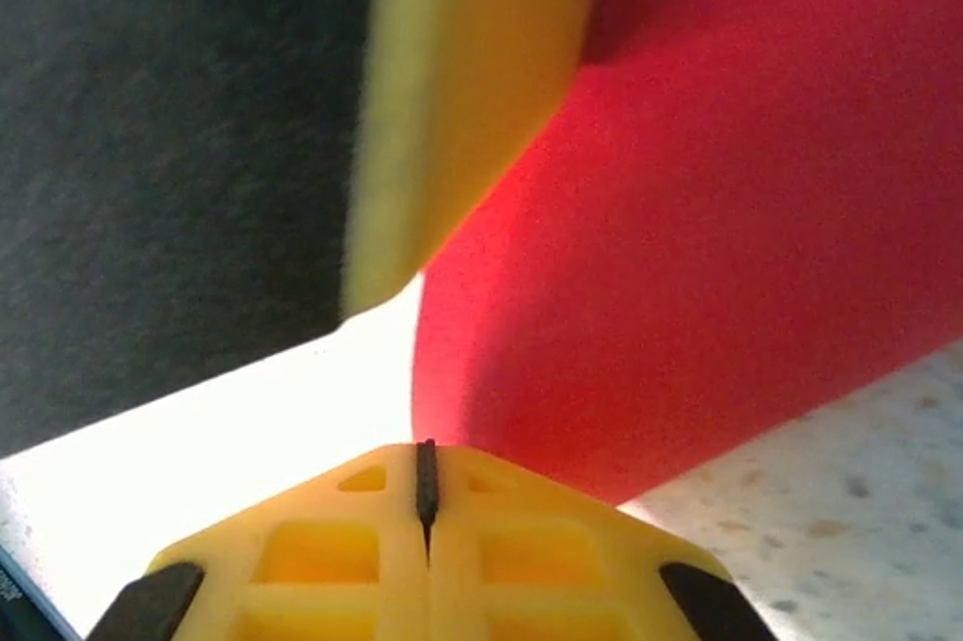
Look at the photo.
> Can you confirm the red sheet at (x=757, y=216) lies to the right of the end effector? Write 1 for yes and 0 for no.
1
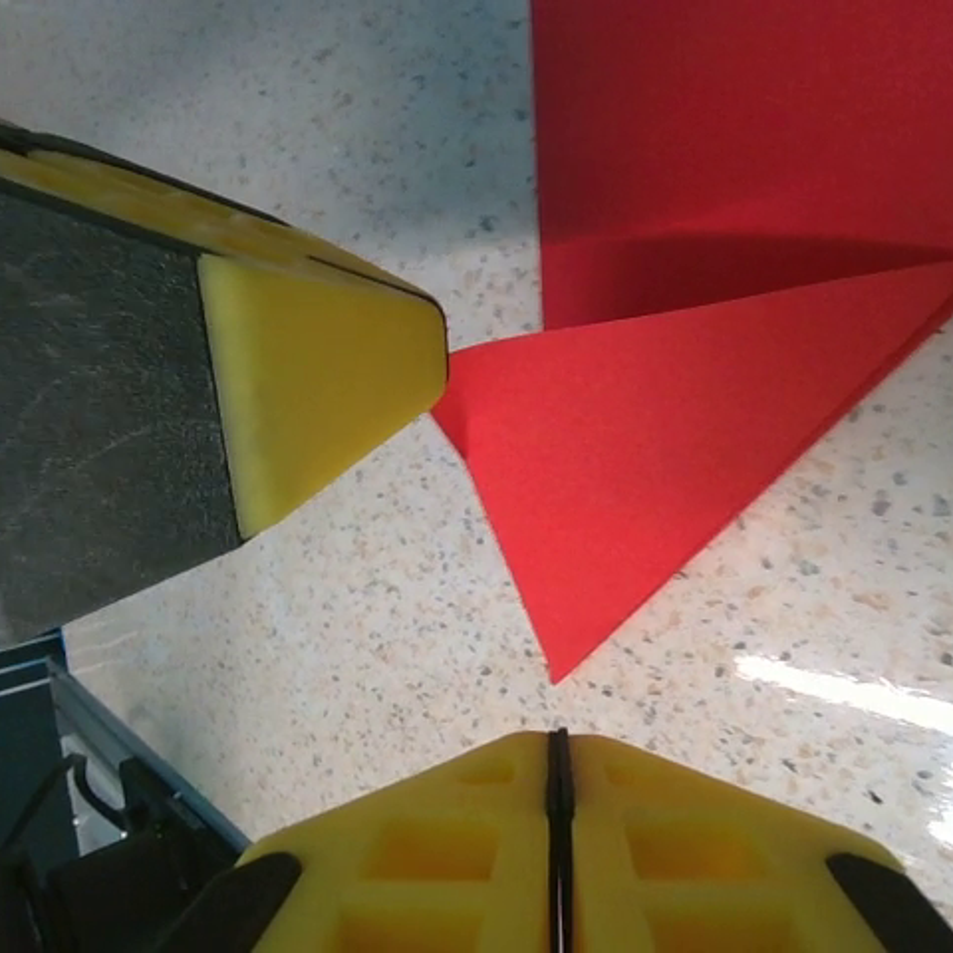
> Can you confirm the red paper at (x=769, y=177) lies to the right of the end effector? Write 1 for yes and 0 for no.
1
